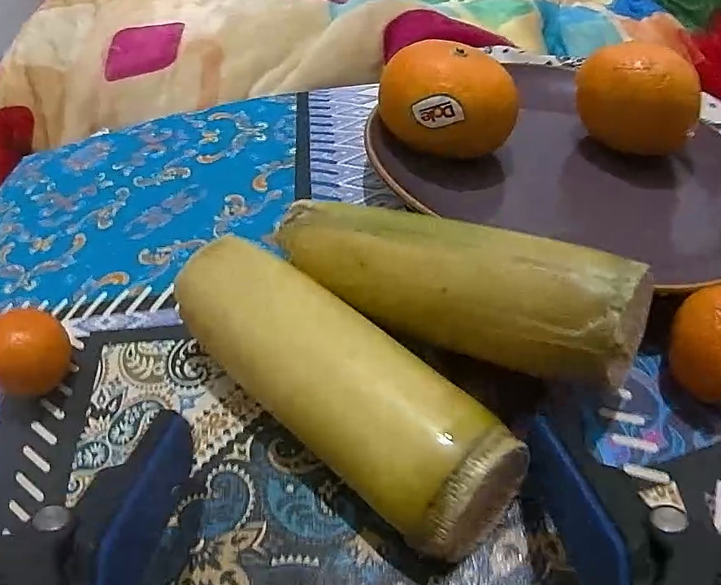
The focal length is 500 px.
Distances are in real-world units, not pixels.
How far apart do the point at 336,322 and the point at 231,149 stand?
0.539 feet

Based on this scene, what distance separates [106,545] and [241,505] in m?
0.058

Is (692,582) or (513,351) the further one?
(513,351)

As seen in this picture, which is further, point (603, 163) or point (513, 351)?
point (603, 163)

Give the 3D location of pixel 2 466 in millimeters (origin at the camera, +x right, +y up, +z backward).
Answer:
(-118, -58, -126)

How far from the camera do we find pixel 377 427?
0.106m

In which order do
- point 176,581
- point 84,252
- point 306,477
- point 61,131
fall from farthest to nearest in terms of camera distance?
point 61,131
point 84,252
point 306,477
point 176,581

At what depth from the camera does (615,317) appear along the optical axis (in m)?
0.102

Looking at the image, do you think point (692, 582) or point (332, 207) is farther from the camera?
point (332, 207)

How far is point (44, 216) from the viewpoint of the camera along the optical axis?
0.225 meters

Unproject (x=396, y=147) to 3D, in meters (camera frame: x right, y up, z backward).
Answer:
(0.016, 0.063, -0.212)

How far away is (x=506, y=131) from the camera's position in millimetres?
199

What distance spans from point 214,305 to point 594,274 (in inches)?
3.93

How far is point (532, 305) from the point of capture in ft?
0.372

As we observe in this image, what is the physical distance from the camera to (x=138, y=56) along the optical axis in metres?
0.461

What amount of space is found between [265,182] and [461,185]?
0.300 feet

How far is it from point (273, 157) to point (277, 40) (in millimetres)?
297

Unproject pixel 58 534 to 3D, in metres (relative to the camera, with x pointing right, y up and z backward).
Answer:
(-0.049, -0.040, -0.064)

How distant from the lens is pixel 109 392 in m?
0.149

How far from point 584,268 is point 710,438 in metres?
0.075

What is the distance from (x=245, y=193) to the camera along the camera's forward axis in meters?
0.224

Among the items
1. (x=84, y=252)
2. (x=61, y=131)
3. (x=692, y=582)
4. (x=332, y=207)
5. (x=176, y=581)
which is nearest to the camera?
(x=692, y=582)

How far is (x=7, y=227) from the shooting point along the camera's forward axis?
220 millimetres
